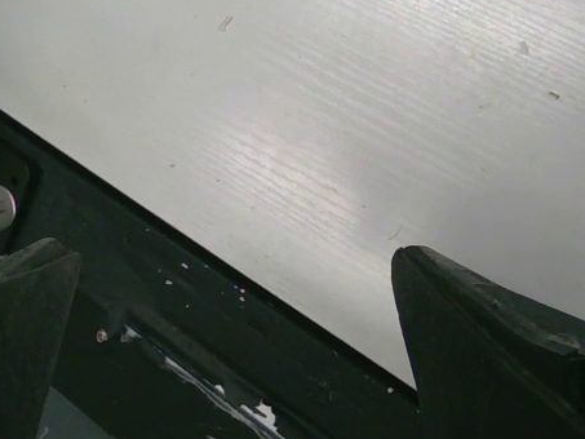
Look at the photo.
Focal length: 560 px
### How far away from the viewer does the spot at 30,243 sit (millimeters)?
about 343 mm

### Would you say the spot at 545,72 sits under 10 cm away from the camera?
no

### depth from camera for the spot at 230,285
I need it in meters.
about 0.299 m

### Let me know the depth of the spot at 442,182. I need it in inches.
about 10.0 in

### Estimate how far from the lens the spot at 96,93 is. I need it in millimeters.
about 312 mm

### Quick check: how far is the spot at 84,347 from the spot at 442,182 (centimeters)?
about 23.1 cm

